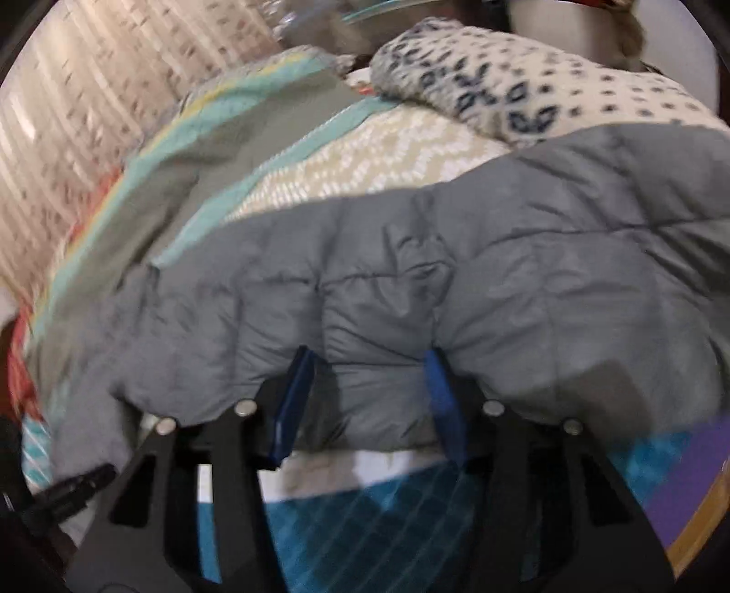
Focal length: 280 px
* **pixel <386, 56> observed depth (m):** 0.248
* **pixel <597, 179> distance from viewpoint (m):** 0.092
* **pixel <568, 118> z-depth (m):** 0.106
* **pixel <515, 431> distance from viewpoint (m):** 0.064
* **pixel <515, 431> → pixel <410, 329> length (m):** 0.065
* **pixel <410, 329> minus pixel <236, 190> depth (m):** -0.234
